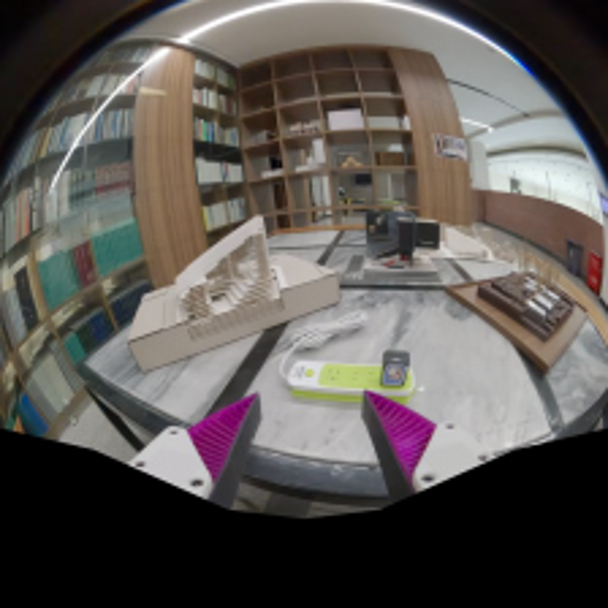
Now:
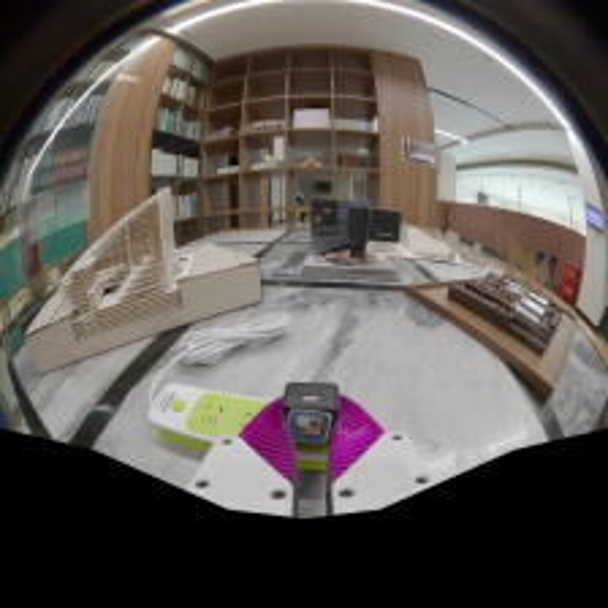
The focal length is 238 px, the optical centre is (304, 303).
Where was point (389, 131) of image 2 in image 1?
[420, 128]
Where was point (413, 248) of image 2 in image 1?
[452, 248]
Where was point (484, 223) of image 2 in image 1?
[518, 212]
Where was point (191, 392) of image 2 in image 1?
[315, 364]
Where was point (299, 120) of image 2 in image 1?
[334, 122]
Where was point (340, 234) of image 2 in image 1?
[390, 241]
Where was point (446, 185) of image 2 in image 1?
[479, 174]
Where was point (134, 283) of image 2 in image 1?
[246, 294]
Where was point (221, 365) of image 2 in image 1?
[323, 348]
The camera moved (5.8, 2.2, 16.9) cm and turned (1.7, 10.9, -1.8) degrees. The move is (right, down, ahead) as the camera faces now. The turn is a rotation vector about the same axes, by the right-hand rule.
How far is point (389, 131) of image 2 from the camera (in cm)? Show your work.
In image 1: (420, 128)
Lens distortion: too large to triangulate
Estimated depth ~ 208.5 cm
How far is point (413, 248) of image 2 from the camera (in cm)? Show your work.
In image 1: (452, 248)
Lens distortion: too large to triangulate
Estimated depth ~ 101.8 cm
